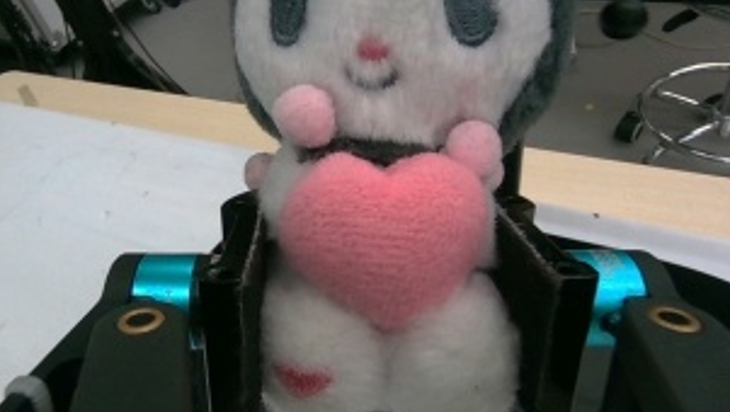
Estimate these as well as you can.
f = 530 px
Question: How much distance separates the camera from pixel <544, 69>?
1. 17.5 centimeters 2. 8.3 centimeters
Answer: 2. 8.3 centimeters

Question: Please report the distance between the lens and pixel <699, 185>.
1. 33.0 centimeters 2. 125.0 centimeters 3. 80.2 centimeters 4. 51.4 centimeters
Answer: 1. 33.0 centimeters

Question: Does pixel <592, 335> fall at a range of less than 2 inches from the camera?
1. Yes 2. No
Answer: 2. No

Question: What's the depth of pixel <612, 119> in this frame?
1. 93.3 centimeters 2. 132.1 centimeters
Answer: 2. 132.1 centimeters

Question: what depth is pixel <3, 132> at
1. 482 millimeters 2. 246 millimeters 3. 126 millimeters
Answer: 1. 482 millimeters

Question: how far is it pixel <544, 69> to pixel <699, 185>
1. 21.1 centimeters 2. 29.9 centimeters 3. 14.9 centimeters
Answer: 2. 29.9 centimeters

